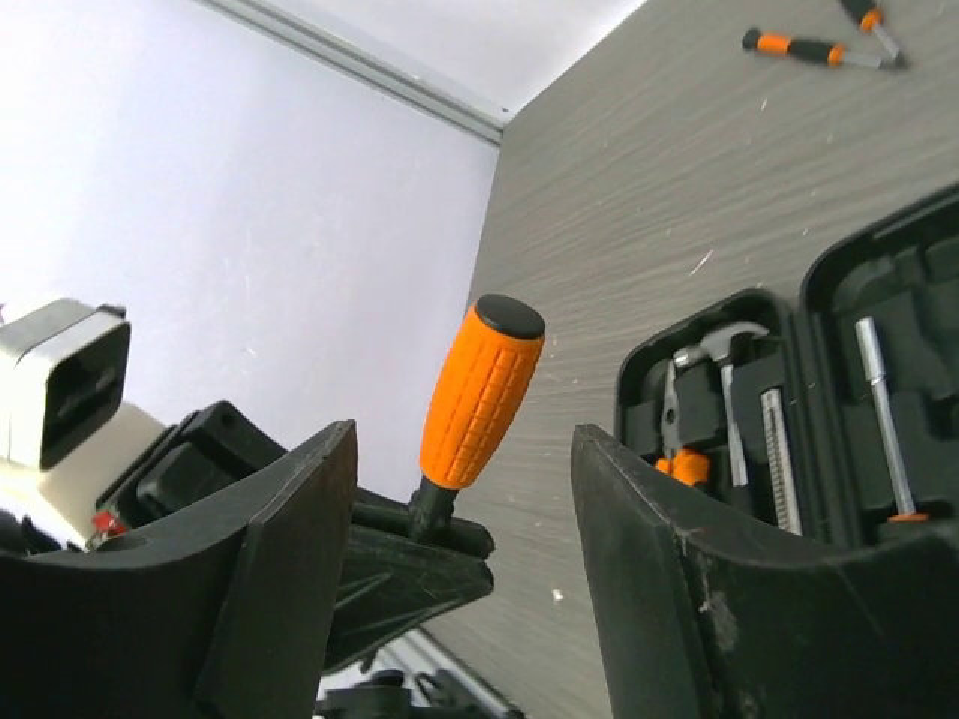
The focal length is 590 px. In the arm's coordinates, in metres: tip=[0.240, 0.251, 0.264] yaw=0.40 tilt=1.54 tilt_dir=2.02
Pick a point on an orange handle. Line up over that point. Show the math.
Orange handle: pixel (480, 390)
Spot straight below the gripper: right of the picture
Offset right in the picture ≈ -0.002 m
Offset up in the picture ≈ 0.017 m
Picture right, in the arm's axes = (cos(yaw), sin(yaw)) = (cos(0.40), sin(0.40)) = (0.921, 0.389)
Picture up, in the arm's axes = (-sin(yaw), cos(yaw)) = (-0.389, 0.921)
Move = offset right × picture right + offset up × picture up = -0.002 × (0.921, 0.389) + 0.017 × (-0.389, 0.921) = (-0.008, 0.015) m
Goal = tip + move = (0.240, 0.251) + (-0.008, 0.015) = (0.232, 0.266) m
Distance to move = √((-0.008)² + 0.015²) = 0.017 m
Lined up to begin with (within 0.02 m)? 0.017 < 0.02, so yes
